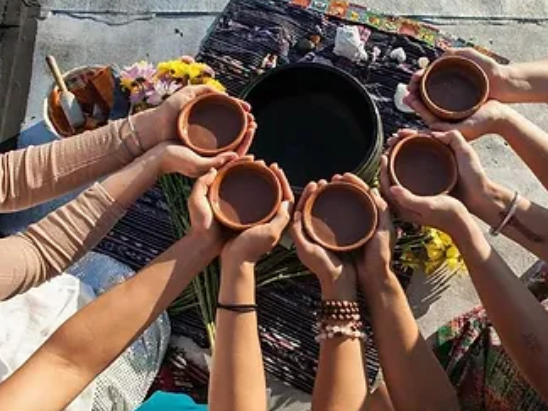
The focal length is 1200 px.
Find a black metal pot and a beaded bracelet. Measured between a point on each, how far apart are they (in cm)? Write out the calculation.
Black metal pot: at (315, 124), depth ~ 169.5 cm
Beaded bracelet: at (340, 320), depth ~ 151.5 cm
Difference across the image ~ 26.6 cm
Depth difference = 169.5 - 151.5 = 18.0 cm
Straight-line distance = sqrt(difference across the image**2 + depth difference**2) = sqrt(26.6**2 + 18.0**2) = 32.1 cm
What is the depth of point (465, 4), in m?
2.285
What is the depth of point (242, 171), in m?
1.535
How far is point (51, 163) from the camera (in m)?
1.585
